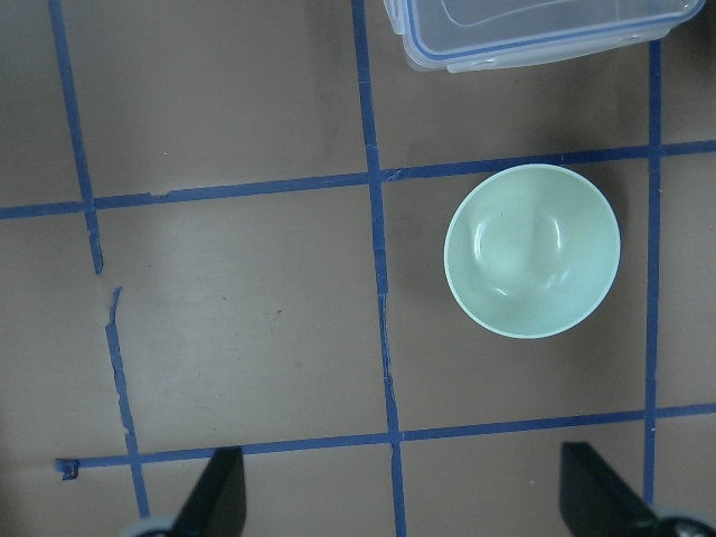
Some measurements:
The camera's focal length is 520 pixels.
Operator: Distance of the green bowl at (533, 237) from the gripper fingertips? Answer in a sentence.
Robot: The distance separating the green bowl from the fingertips is 32.9 centimetres.
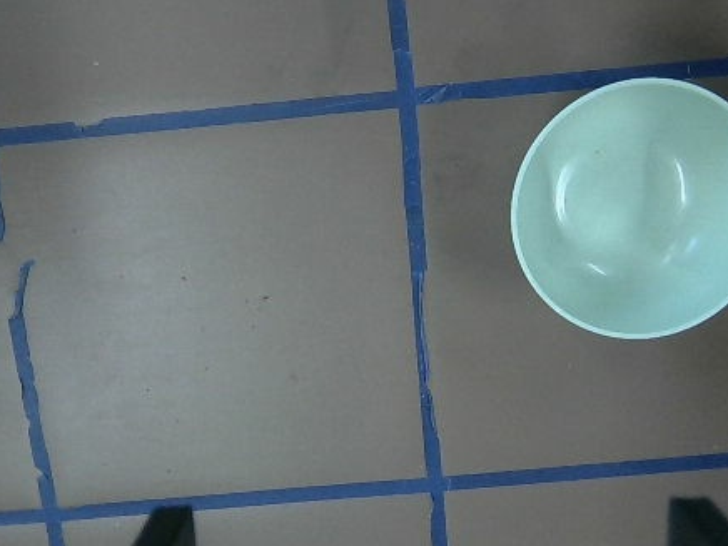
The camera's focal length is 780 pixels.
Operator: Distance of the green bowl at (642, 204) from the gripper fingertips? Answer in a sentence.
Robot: The distance separating the green bowl from the fingertips is 33.1 centimetres.
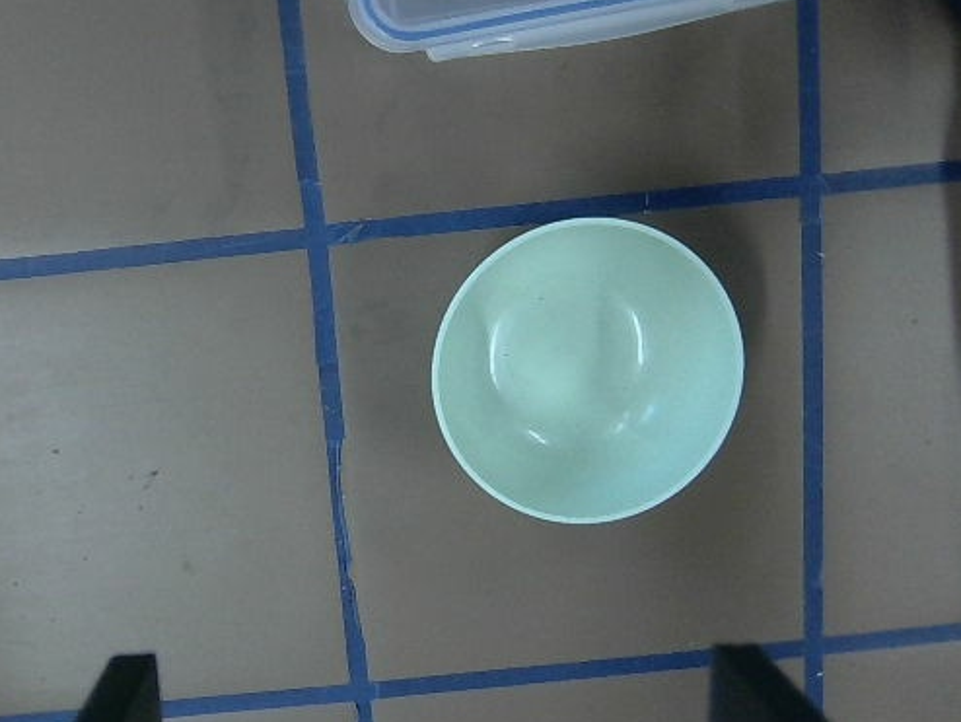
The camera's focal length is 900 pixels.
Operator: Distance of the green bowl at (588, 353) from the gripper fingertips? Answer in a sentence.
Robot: The distance separating the green bowl from the fingertips is 30.3 centimetres.
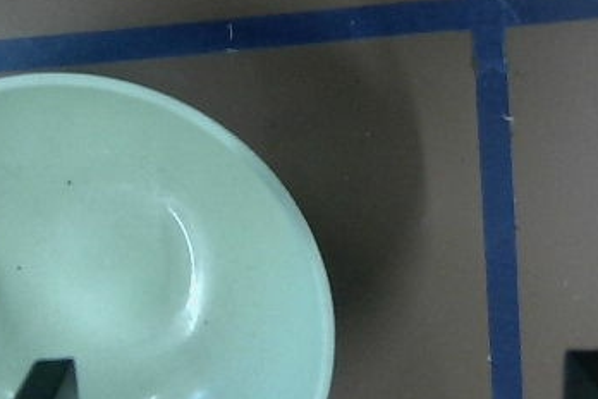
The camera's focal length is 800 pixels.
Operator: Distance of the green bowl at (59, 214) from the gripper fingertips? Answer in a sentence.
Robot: The distance separating the green bowl from the fingertips is 11.5 centimetres.
